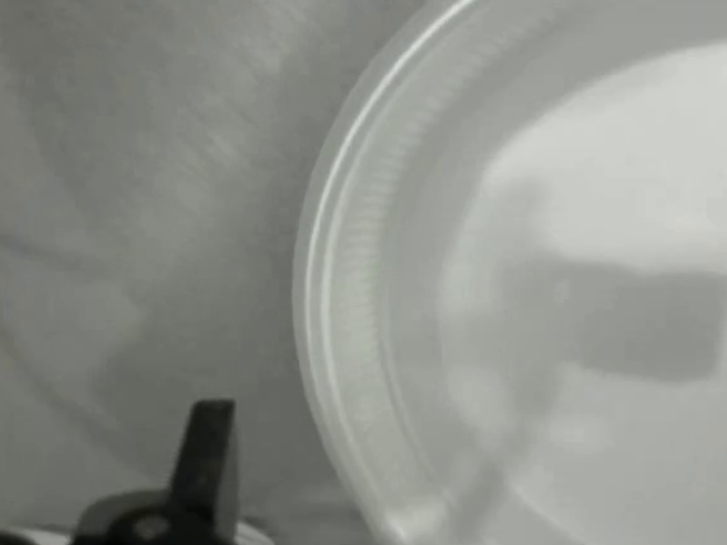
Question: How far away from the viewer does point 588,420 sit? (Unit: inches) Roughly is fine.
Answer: The depth is 10 inches.

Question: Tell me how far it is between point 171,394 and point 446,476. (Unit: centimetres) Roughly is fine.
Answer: ~10 centimetres

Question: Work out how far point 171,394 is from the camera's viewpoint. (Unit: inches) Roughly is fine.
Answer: Somewhere near 13 inches.

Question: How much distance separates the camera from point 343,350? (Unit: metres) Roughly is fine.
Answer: Estimated at 0.27 metres.

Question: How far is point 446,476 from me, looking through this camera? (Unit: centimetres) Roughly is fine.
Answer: Approximately 28 centimetres.

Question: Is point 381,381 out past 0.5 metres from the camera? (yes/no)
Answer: No.

